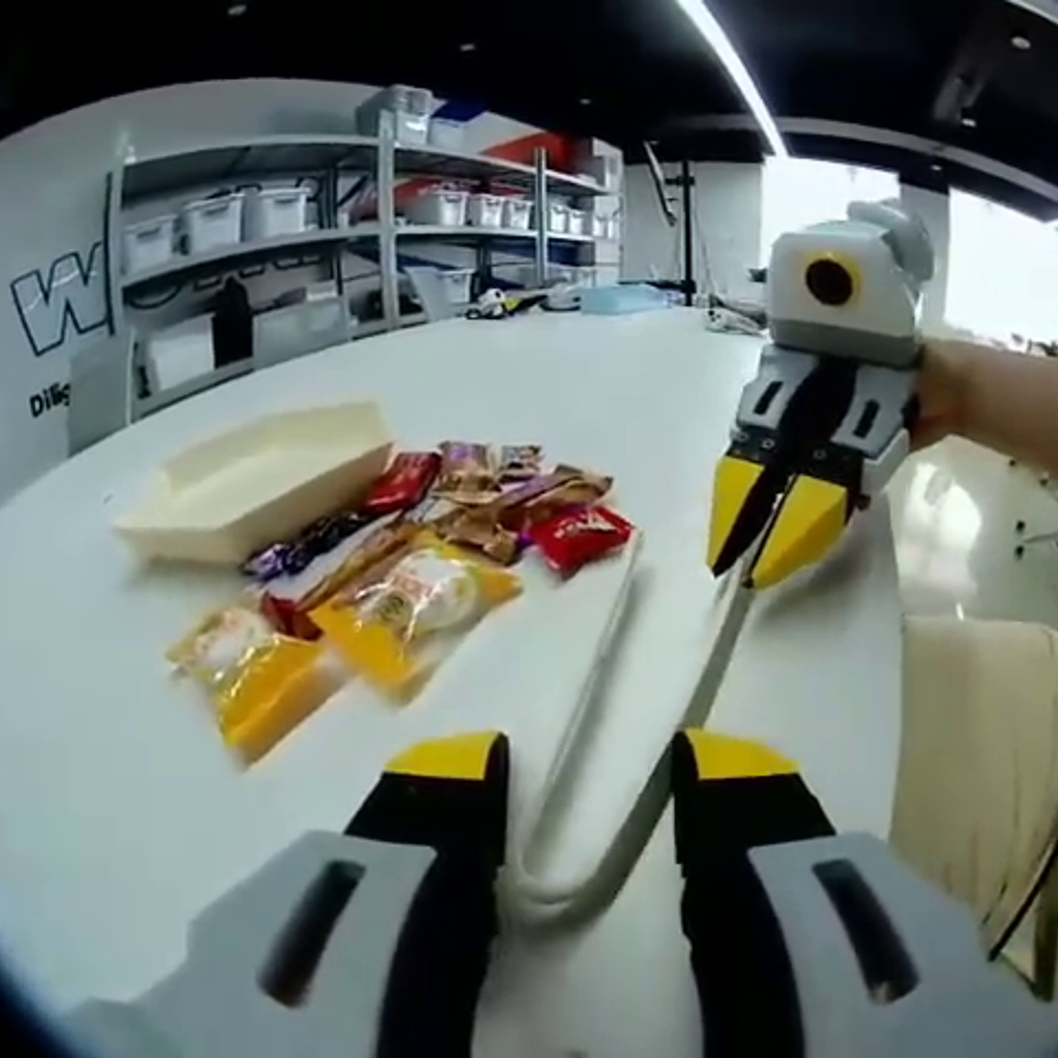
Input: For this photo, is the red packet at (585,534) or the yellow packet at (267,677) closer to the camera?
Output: Looks like the yellow packet.
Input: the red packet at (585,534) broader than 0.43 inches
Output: Yes
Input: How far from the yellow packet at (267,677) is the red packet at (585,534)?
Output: approx 137 millimeters
